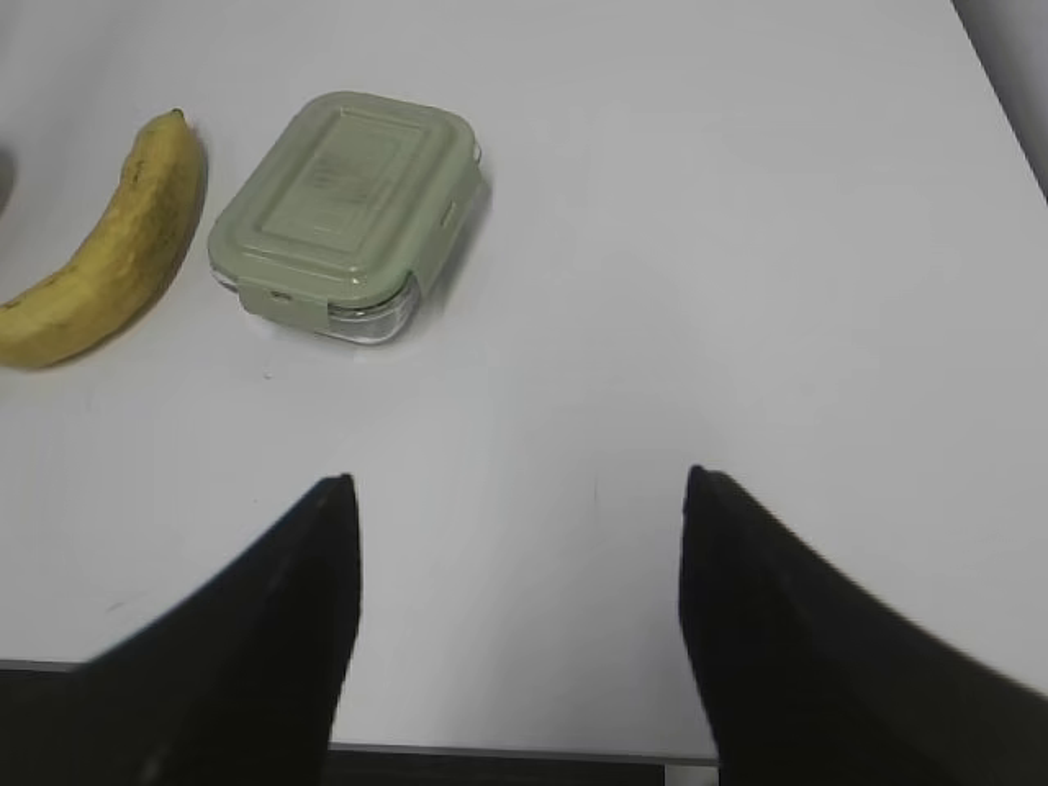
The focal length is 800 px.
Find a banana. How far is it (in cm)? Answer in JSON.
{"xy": [121, 269], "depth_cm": 40.9}
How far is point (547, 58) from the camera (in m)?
0.559
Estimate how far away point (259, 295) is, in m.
0.379
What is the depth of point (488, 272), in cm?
45.0
